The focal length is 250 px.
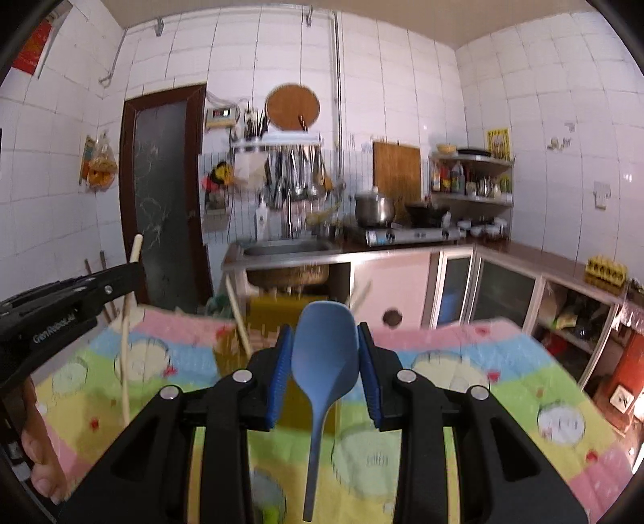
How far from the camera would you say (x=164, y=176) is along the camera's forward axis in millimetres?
1335

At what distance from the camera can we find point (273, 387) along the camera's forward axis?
7.9 centimetres

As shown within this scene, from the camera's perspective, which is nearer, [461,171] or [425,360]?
[425,360]

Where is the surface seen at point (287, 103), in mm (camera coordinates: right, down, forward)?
(-234, -1073, 1397)

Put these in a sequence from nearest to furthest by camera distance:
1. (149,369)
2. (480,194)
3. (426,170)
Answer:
(149,369), (480,194), (426,170)

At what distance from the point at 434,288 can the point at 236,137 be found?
5.098 feet

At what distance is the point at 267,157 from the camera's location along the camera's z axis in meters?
1.389

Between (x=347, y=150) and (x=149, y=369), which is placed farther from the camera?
(x=347, y=150)

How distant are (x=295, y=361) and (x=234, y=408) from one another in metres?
0.052

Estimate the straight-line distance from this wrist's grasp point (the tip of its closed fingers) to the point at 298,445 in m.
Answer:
0.236

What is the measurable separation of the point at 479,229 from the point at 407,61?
5.157 ft

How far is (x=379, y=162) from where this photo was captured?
1.683 meters

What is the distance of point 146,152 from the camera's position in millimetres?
1241

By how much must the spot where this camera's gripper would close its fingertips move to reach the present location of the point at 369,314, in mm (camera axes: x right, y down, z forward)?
(265, 250, 1265)

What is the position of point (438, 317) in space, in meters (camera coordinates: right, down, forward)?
(0.775, 0.356, 1.513)

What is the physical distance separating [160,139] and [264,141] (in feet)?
2.438

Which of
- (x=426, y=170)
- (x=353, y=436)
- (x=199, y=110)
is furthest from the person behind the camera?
(x=426, y=170)

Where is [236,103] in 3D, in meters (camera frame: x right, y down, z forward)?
(-0.573, -1.061, 1.311)

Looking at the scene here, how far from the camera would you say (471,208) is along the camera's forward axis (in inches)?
75.25

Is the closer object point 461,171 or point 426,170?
point 461,171

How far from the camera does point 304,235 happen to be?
5.352 ft

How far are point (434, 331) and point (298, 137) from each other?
56.29 inches

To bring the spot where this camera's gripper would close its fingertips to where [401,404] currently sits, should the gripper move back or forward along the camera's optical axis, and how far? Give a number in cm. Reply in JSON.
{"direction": "back", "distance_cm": 6.0}

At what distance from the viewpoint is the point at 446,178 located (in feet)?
5.847

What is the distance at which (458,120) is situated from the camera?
5.904 ft

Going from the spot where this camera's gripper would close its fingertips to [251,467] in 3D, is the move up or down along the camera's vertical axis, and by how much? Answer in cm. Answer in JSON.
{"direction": "down", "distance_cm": 21.0}

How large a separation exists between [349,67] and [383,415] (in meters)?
2.064
